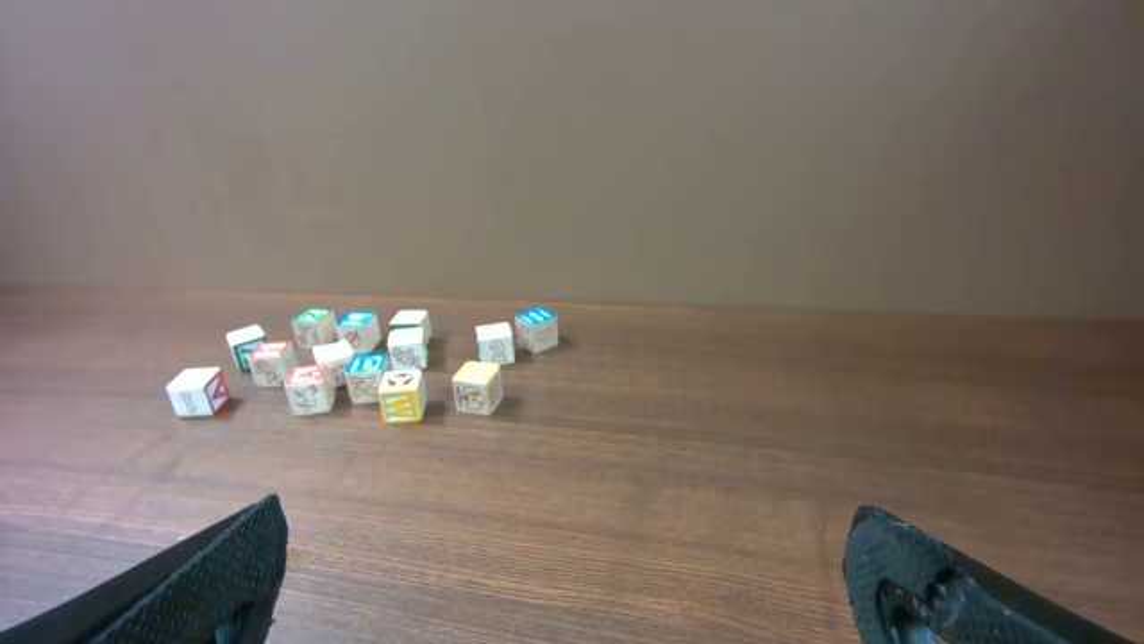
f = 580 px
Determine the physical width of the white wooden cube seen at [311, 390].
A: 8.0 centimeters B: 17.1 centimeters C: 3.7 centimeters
C: 3.7 centimeters

